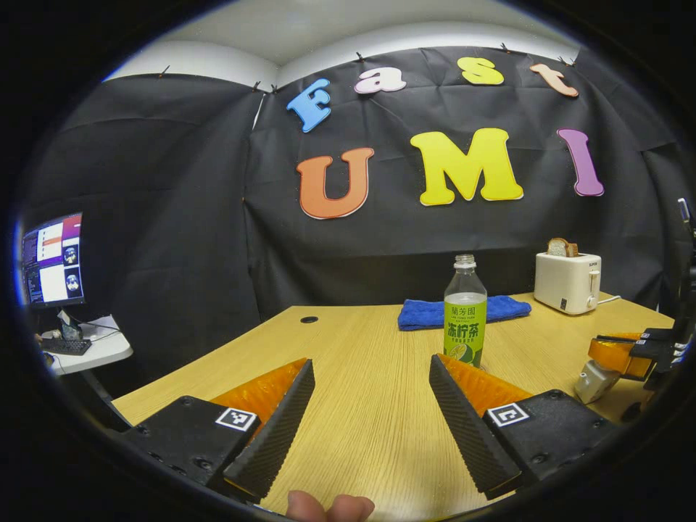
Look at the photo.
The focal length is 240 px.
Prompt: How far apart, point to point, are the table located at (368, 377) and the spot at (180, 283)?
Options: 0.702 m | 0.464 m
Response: 0.702 m

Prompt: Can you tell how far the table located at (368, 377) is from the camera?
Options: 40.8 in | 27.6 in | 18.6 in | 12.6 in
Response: 12.6 in

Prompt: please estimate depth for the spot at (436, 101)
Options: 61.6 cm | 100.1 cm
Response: 61.6 cm

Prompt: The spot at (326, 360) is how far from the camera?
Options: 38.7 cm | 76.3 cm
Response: 38.7 cm

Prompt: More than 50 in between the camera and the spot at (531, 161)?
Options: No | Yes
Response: No

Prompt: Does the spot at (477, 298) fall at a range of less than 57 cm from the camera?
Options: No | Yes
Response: Yes

